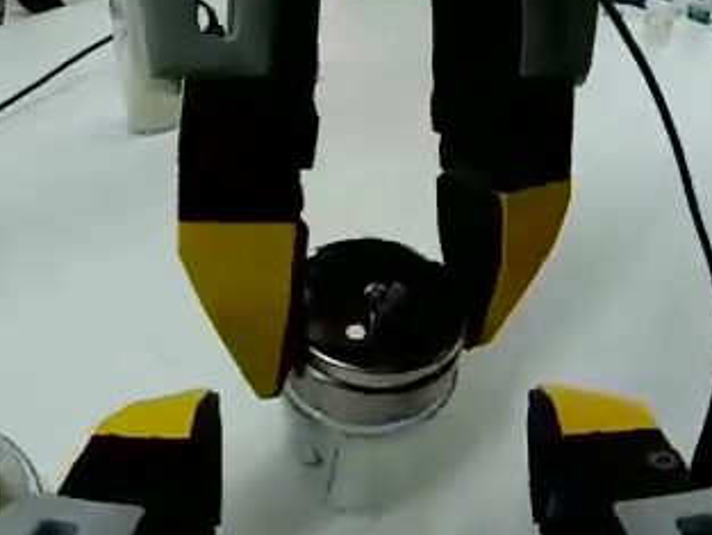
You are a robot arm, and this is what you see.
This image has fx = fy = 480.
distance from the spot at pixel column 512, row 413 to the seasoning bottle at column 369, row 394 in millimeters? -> The spot at pixel column 512, row 413 and the seasoning bottle at column 369, row 394 are 110mm apart.
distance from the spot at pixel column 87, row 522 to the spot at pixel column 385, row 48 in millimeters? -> The spot at pixel column 87, row 522 and the spot at pixel column 385, row 48 are 568mm apart.
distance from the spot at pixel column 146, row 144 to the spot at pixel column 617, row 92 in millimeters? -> The spot at pixel column 146, row 144 and the spot at pixel column 617, row 92 are 501mm apart.
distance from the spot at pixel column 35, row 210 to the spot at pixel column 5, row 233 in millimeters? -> The spot at pixel column 35, row 210 and the spot at pixel column 5, row 233 are 28mm apart.
